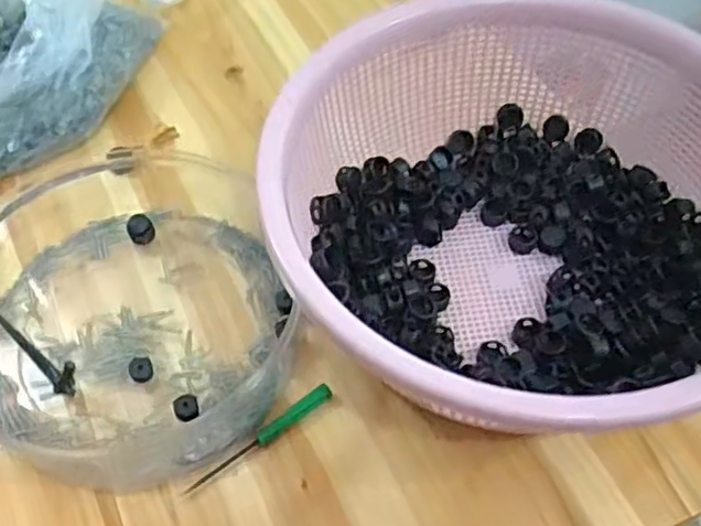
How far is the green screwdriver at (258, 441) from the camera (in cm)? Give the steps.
Edge pixels: (186, 494), (330, 388)
Actual span across the view ≈ 9.9 cm
Apparent span = √((330 − 186)² + (494 − 388)²) = 179 px
Focal length ≈ 730 px
Depth = focal length × actual span / apparent span = 730 × 9.9 / 179 = 40.4 cm
